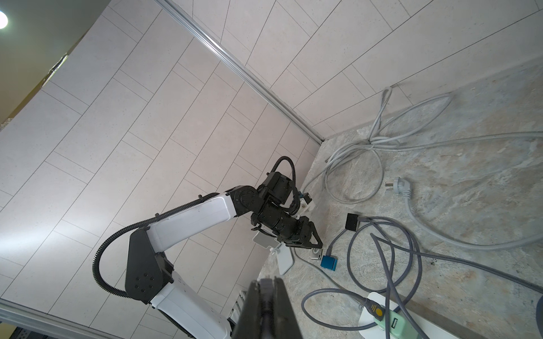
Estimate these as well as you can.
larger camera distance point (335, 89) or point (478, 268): point (335, 89)
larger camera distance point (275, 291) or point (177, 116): point (177, 116)
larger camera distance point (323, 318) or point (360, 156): point (360, 156)
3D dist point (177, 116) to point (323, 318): 769 millimeters
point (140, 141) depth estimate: 699 millimeters
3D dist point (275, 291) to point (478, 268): 367 millimeters
